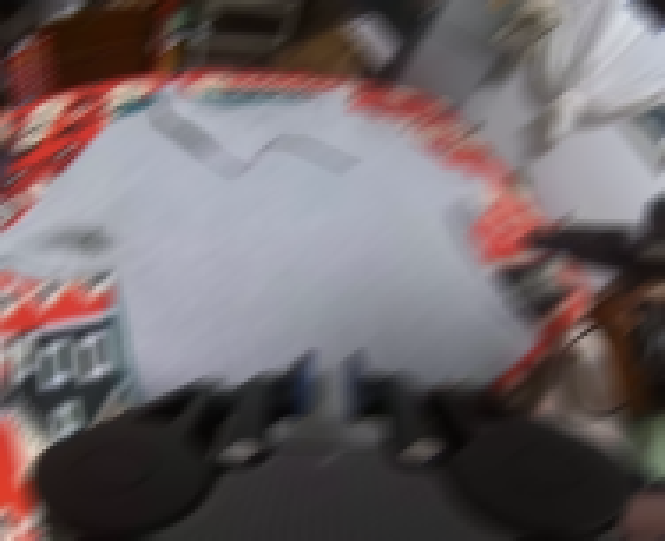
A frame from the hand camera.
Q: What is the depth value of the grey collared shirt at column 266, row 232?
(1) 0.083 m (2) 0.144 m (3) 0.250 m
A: (3)
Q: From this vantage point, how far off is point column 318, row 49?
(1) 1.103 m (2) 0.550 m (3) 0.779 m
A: (1)
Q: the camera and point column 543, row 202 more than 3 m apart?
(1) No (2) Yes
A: (1)
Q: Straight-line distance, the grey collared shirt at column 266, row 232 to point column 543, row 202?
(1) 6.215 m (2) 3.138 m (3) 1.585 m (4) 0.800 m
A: (3)
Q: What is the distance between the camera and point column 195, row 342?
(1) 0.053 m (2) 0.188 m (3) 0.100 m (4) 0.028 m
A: (2)
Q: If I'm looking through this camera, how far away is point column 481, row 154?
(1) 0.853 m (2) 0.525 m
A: (2)
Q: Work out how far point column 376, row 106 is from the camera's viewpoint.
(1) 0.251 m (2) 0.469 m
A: (2)
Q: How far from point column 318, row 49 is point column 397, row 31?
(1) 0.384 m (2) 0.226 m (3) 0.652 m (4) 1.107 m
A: (1)
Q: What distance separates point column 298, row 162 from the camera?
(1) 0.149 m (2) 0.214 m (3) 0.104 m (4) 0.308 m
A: (4)
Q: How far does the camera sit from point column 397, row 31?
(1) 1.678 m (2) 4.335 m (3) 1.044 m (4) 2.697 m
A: (3)
